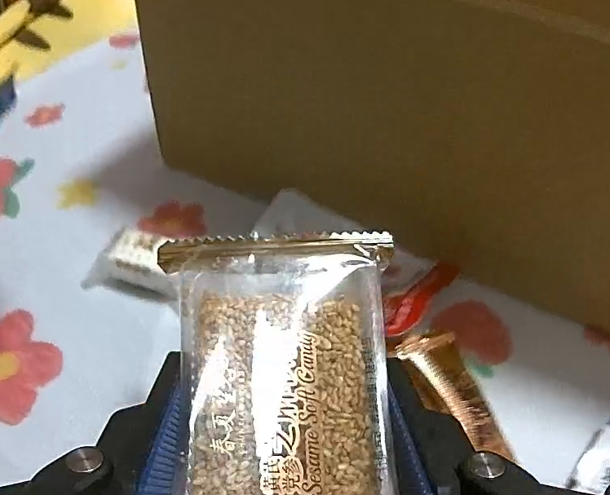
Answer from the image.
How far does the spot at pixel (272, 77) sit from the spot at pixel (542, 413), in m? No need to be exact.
0.17 m
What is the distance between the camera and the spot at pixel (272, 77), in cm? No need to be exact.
20 cm
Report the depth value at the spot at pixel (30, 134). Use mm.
308 mm
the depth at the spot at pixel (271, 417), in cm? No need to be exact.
10 cm
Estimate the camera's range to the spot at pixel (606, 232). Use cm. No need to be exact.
16 cm
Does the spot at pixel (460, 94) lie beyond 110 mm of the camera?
Yes
